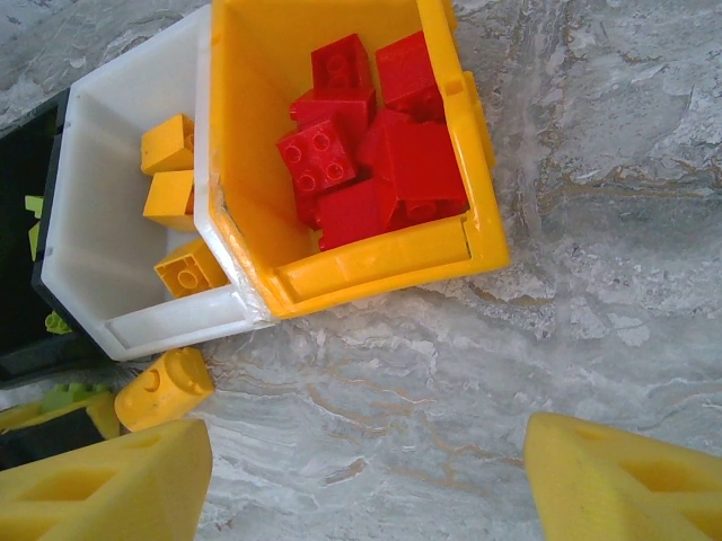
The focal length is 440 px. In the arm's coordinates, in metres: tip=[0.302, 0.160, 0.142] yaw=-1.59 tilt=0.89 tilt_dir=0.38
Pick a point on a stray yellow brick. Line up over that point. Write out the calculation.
Stray yellow brick: pixel (166, 386)
Going straight down, the gripper lands at: (488, 434)
Error right in the picture ≈ -0.174 m
Error up in the picture ≈ 0.029 m
Picture right, in the arm's axes = (cos(yaw), sin(yaw)) = (cos(-1.59), sin(-1.59)) = (-0.019, -1.000)
Picture up, in the arm's axes = (-sin(yaw), cos(yaw)) = (1.000, -0.019)
Move = error right × picture right + error up × picture up = -0.174 × (-0.019, -1.000) + 0.029 × (1.000, -0.019) = (0.032, 0.173) m
Goal = tip + move = (0.302, 0.160) + (0.032, 0.173) = (0.334, 0.333) m
Length of the move = √(0.032² + 0.173²) = 0.176 m
Lined up to begin with (within 0.02 m)? 0.176 ≥ 0.02, so no
